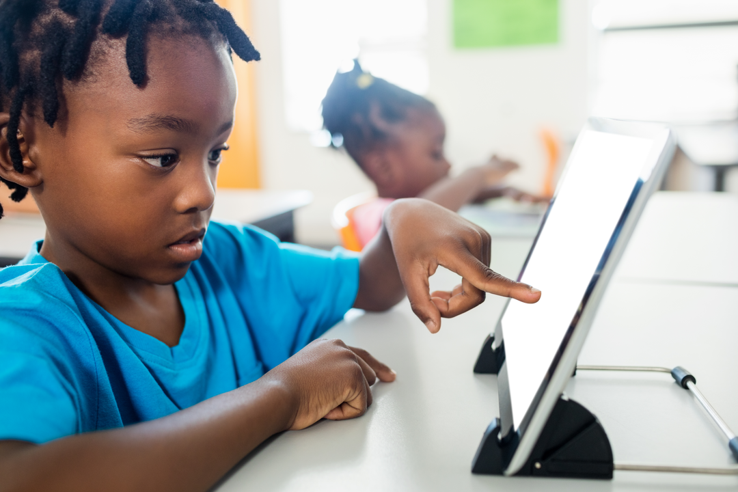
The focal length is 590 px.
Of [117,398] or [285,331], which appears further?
[285,331]

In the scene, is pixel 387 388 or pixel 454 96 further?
pixel 454 96

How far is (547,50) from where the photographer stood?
3.49 metres

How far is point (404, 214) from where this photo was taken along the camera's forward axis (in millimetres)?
750

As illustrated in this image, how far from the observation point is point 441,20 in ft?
11.8

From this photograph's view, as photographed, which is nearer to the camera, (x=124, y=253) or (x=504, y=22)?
(x=124, y=253)

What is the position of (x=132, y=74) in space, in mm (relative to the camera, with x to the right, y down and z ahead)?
(-232, -168, 578)

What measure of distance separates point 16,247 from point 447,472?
1.25m

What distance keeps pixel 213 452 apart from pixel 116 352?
9.7 inches

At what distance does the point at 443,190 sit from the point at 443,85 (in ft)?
7.00

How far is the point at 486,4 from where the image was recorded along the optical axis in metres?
3.51

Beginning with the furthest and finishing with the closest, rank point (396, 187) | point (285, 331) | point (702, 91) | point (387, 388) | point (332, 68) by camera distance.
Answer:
1. point (332, 68)
2. point (702, 91)
3. point (396, 187)
4. point (285, 331)
5. point (387, 388)

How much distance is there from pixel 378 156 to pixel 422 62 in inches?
79.1

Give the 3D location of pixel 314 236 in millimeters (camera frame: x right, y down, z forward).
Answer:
(-375, -64, 4059)

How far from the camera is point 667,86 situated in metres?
3.37

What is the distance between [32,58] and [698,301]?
3.20 feet

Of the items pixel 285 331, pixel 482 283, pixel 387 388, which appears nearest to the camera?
pixel 482 283

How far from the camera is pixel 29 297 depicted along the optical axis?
0.52m

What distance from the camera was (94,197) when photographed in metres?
0.60

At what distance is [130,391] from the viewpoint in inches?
25.5

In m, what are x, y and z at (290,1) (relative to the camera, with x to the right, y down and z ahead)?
(-0.53, -1.63, 3.91)

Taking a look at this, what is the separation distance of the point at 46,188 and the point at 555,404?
1.77 feet

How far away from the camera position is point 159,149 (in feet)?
1.96
